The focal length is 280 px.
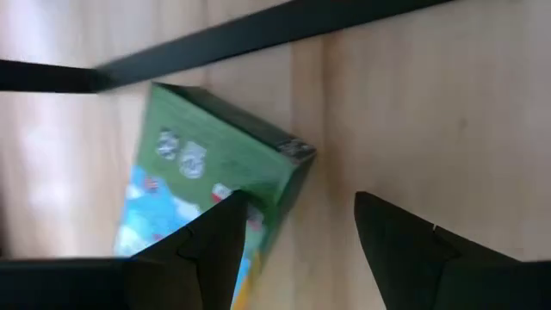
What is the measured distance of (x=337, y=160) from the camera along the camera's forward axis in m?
0.115

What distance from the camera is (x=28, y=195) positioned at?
0.244m

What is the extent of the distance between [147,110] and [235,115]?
3.9cm

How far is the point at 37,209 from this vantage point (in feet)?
0.795

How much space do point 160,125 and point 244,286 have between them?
3.01 inches

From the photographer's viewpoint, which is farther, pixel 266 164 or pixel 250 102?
pixel 250 102

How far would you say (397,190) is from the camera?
0.106 metres

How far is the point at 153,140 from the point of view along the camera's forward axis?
0.399 ft

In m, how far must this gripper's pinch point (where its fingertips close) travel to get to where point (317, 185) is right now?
0.015

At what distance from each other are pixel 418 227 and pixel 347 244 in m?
0.050

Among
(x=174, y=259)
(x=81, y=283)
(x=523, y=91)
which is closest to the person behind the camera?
(x=81, y=283)

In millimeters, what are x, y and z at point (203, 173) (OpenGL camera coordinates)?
(-30, -6, -112)

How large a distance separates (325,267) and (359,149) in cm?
5.6

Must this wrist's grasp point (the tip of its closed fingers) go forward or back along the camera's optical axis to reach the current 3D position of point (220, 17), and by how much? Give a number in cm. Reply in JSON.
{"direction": "forward", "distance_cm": 1.9}

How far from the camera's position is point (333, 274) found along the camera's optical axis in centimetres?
12.4

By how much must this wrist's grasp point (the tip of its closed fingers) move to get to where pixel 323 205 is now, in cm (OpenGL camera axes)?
(1.0, -0.2, -1.1)

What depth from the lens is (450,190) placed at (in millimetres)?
98

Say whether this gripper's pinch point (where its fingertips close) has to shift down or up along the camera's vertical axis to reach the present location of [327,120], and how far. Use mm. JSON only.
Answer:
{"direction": "up", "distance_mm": 34}

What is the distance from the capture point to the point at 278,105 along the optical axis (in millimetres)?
123

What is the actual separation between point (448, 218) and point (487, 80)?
0.159 feet

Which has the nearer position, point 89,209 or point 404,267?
point 404,267

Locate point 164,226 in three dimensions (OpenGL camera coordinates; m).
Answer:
(-0.053, -0.032, -0.128)

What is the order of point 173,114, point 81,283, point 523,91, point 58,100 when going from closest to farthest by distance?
point 81,283 < point 523,91 < point 173,114 < point 58,100

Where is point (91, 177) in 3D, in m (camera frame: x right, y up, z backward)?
(-0.132, -0.014, -0.196)

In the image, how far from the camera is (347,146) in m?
0.112

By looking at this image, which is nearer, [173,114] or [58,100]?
[173,114]

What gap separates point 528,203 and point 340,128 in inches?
2.59
